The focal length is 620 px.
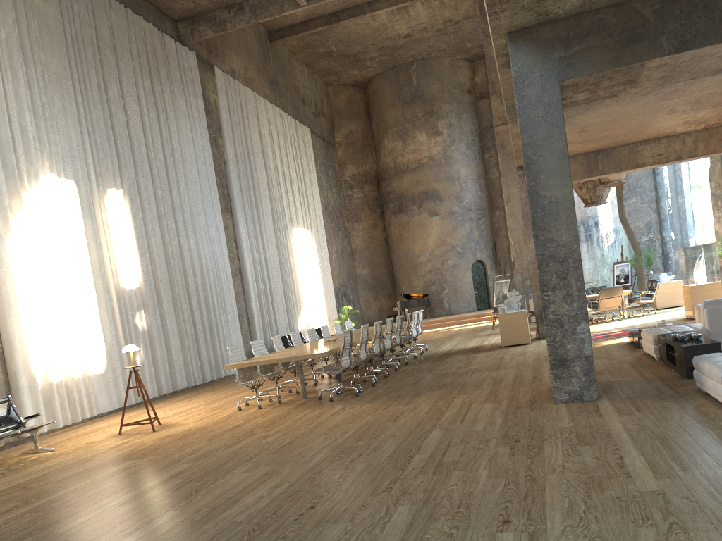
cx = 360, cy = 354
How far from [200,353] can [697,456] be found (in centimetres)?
1243

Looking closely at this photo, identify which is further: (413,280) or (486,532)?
(413,280)

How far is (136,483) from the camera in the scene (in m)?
5.83

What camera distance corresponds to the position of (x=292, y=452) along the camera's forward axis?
20.2ft

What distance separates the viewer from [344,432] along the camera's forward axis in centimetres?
678

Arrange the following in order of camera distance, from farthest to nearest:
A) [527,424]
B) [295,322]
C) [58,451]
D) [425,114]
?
[425,114], [295,322], [58,451], [527,424]

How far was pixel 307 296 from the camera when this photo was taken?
2229 cm

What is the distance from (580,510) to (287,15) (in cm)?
2206

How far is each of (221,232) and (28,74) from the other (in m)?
6.44

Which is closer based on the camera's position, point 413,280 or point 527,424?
point 527,424

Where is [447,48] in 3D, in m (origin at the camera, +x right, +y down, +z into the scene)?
(3.65, -12.95, 26.20)

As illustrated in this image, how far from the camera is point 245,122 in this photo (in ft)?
62.4

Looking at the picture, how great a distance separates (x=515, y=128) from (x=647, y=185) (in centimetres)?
1064

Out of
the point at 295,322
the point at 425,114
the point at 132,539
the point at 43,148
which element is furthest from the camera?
the point at 425,114

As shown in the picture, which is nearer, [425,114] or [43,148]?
[43,148]

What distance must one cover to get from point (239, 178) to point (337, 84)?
12.7 metres

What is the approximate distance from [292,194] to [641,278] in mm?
12090

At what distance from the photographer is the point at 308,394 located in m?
10.5

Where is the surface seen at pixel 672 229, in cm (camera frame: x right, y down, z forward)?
(2585, -1030, 5135)

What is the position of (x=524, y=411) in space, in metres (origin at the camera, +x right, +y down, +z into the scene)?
(1.69, 0.60, 6.43)

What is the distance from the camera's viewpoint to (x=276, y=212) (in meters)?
20.4

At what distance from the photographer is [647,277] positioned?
19.1 meters

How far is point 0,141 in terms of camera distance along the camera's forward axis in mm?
10051
